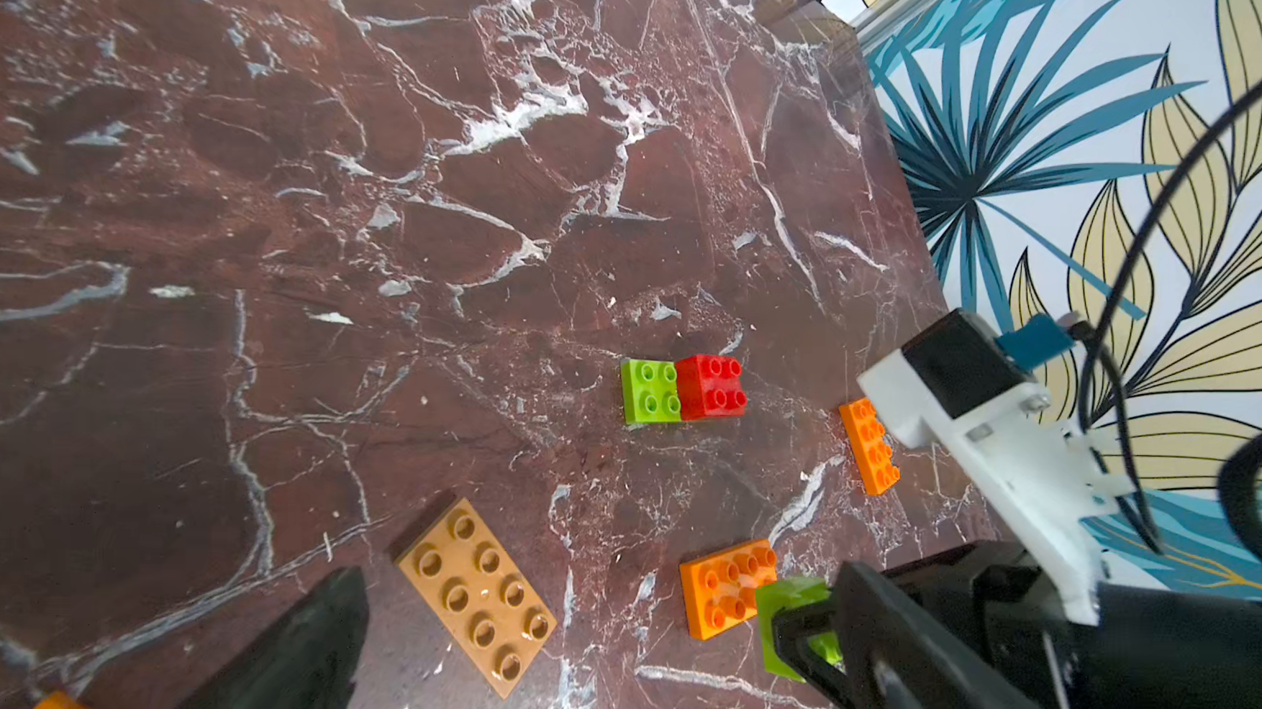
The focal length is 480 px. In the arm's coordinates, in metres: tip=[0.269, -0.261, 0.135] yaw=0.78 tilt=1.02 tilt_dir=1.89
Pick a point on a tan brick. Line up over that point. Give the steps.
Tan brick: at (480, 596)
Spot straight below the gripper: (419, 560)
Gap right in the picture ≈ 0.025 m
Gap up in the picture ≈ -0.012 m
Picture right, in the arm's axes = (cos(yaw), sin(yaw)) = (cos(0.78), sin(0.78)) = (0.711, 0.703)
Picture up, in the arm's axes = (-sin(yaw), cos(yaw)) = (-0.703, 0.711)
Move = gap right × picture right + gap up × picture up = 0.025 × (0.711, 0.703) + (-0.012) × (-0.703, 0.711) = (0.026, 0.009) m
Goal = tip + move = (0.269, -0.261) + (0.026, 0.009) = (0.295, -0.252) m
Length of the move = √(0.026² + 0.009²) = 0.028 m
Already lined up (within 0.02 m)? 0.028 ≥ 0.02, so no
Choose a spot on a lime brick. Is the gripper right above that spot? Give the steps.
Lime brick: at (772, 604)
Spot straight below the gripper: (419, 560)
Gap right in the picture ≈ 0.150 m
Gap up in the picture ≈ -0.020 m
Picture right, in the arm's axes = (cos(yaw), sin(yaw)) = (cos(0.78), sin(0.78)) = (0.711, 0.703)
Picture up, in the arm's axes = (-sin(yaw), cos(yaw)) = (-0.703, 0.711)
Move = gap right × picture right + gap up × picture up = 0.150 × (0.711, 0.703) + (-0.020) × (-0.703, 0.711) = (0.121, 0.091) m
Goal = tip + move = (0.269, -0.261) + (0.121, 0.091) = (0.390, -0.170) m
Length of the move = √(0.121² + 0.091²) = 0.151 m
Lined up (within 0.02 m)? 0.151 ≥ 0.02, so no
